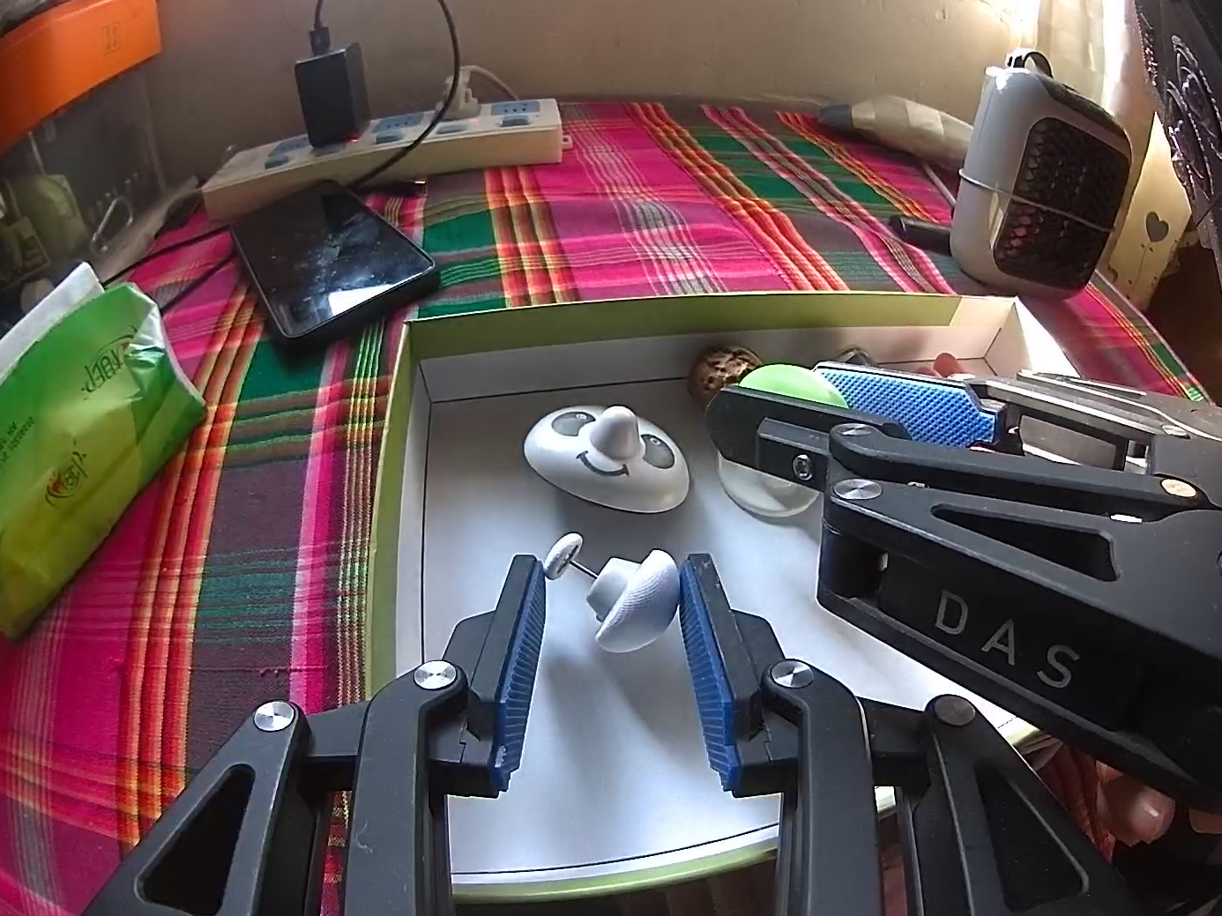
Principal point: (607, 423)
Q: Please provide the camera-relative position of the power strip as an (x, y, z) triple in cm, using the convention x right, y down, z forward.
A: (-6.1, -18.5, 29.6)
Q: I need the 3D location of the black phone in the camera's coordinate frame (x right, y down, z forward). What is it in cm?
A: (-12.9, -7.5, 21.7)
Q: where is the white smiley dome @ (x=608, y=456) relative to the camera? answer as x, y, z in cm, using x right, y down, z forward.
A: (0.0, 0.6, 13.8)
